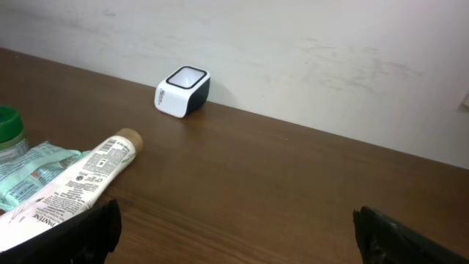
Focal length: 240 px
> A graduated filter darkens the photo progressively toward its bottom edge. Which of the green-lidded jar at pixel (x=13, y=142) or the white tube at pixel (x=69, y=195) gets darkened more?
the white tube
> Is a leftward sweep from the image centre the one that risks meeting the green-lidded jar at pixel (x=13, y=142)?
yes
> Reading the photo as a north-up map, which of the white tube at pixel (x=69, y=195) or the green-lidded jar at pixel (x=13, y=142) would you reach first when walking in from its southern edge?
the white tube
> If someone wants to set a spoon beside the white tube at pixel (x=69, y=195) on the side opposite the gripper, which side, left or right, in the camera's view should they use?
left
> Which border of the frame, right or left, lies furthest from the green-lidded jar at pixel (x=13, y=142)?
right
> To centre the teal packet at pixel (x=28, y=172) by extending the frame, which side should I extend, left or right?
left
